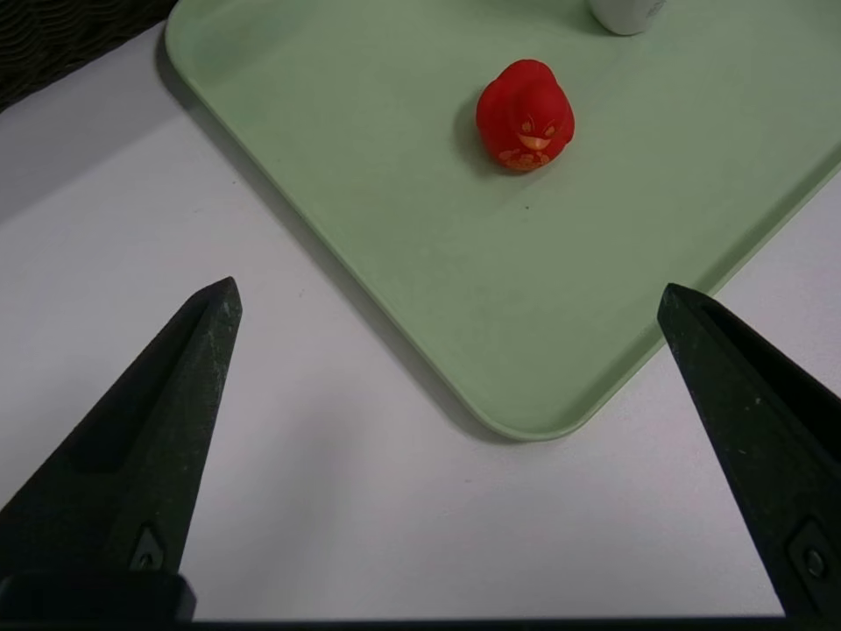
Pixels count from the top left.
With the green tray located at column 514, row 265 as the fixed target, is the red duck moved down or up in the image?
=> Down
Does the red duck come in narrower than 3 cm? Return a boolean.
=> False
